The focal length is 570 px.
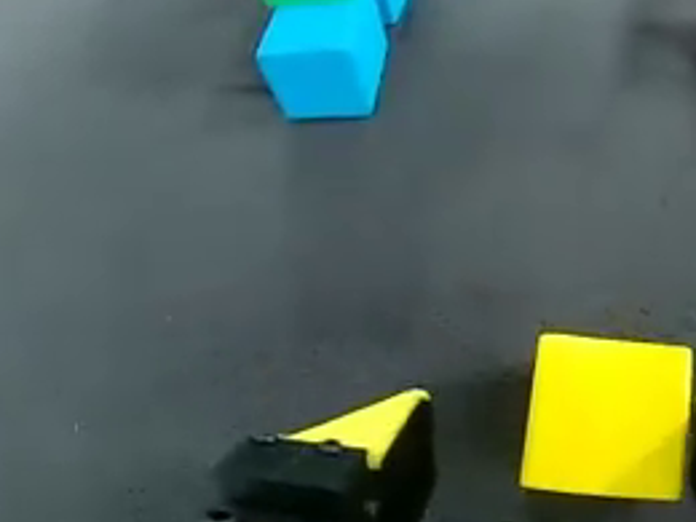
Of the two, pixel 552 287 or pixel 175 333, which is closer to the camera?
pixel 552 287

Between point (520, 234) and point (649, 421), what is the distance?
0.07m

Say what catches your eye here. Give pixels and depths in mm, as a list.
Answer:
- loose yellow cube (609, 413): 95 mm

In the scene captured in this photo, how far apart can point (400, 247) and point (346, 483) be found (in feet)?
0.27

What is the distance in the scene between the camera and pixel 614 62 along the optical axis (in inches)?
6.18

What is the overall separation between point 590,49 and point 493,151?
5.1 cm

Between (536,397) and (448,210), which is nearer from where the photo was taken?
(536,397)

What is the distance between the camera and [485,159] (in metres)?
0.16

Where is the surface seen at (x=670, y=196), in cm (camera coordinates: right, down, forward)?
(8.7, -1.7, 13.4)

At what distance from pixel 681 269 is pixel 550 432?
6.3 cm

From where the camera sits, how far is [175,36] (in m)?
0.23

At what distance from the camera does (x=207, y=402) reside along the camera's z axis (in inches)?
6.03

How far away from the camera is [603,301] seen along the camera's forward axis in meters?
0.13

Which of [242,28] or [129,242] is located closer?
[129,242]

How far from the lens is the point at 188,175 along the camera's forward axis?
0.615 ft

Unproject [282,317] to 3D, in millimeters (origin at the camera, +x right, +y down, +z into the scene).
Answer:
(-19, 15, 156)

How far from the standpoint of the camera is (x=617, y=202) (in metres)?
0.14

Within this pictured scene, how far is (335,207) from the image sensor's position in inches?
6.48
